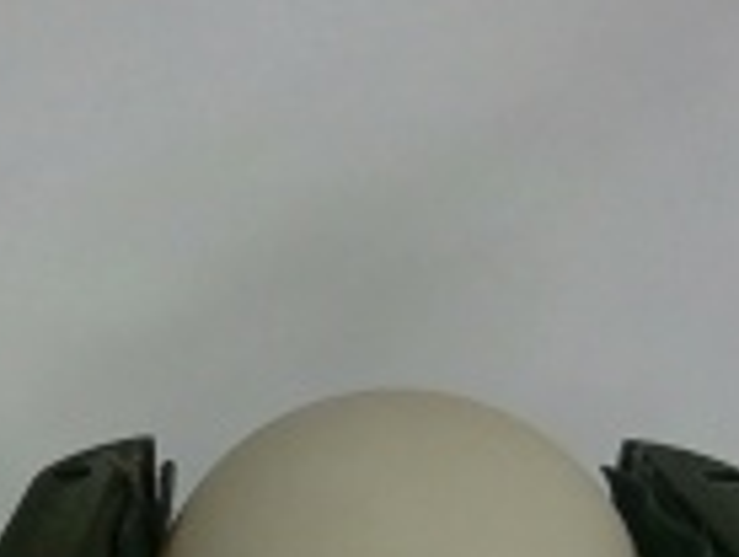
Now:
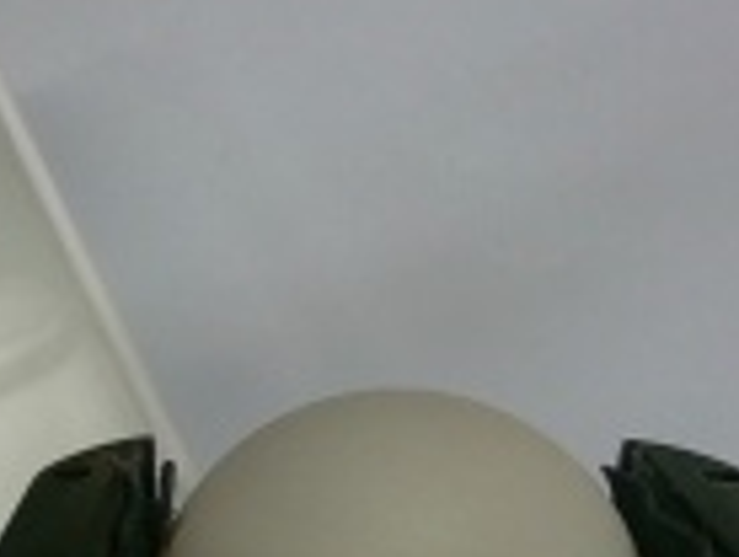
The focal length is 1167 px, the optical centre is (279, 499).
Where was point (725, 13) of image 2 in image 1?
[399, 80]
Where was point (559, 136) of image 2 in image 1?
[225, 229]
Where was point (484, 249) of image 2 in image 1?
[145, 363]
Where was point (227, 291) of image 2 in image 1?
out of view
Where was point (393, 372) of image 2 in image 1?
hidden
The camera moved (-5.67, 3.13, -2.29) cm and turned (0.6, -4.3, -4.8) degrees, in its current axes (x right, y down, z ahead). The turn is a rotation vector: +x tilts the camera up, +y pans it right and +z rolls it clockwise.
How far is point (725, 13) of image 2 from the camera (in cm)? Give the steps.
Match in image 1: (399, 80)
Lens distortion: small
Corrected for the turn = (399, 80) rotated by (-0.6, 4.3, 4.8) degrees = (522, 104)
Parallax in x = 522 - 725 = -203 px
Pixels from centre = 522 - 279 = 243 px
Depth = (focal length · move right - pixels from centre · move ahead) / parallax = (1167 · (-5.67) - 243 · (-2.29)) / (-203) = (-6616.89 - (-556.47)) / (-203) = -6060.42 / (-203) = 29.9 cm
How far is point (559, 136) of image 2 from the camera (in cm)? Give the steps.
Match in image 1: (225, 229)
Lens distortion: small
Corrected for the turn = (225, 229) rotated by (-0.6, 4.3, 4.8) degrees = (335, 242)
Parallax in x = 335 - 559 = -224 px
Pixels from centre = 335 - 279 = 56 px
Depth = (focal length · move right - pixels from centre · move ahead) / parallax = (1167 · (-5.67) - 56 · (-2.29)) / (-224) = (-6616.89 - (-128.24)) / (-224) = -6488.65 / (-224) = 29.0 cm
